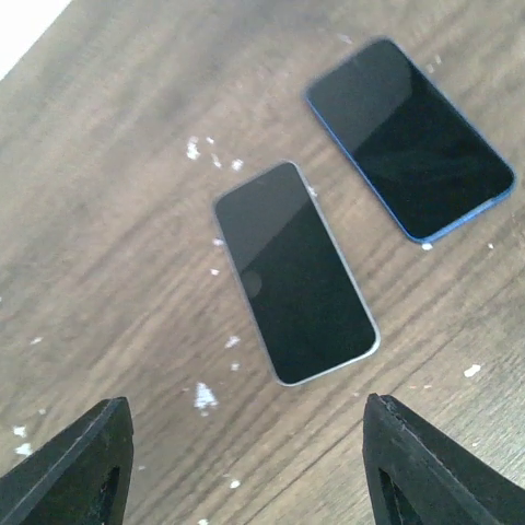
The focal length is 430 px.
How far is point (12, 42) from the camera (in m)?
0.47
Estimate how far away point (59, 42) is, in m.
0.47
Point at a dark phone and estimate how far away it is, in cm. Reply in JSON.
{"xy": [314, 322], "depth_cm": 27.3}
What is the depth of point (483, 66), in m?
0.28
